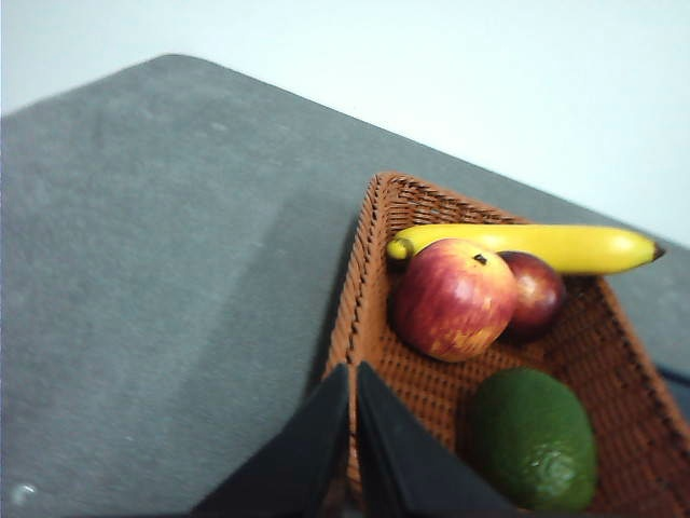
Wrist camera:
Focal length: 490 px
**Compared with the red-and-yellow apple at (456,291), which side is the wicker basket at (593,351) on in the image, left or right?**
Right

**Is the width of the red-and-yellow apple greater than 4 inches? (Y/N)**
N

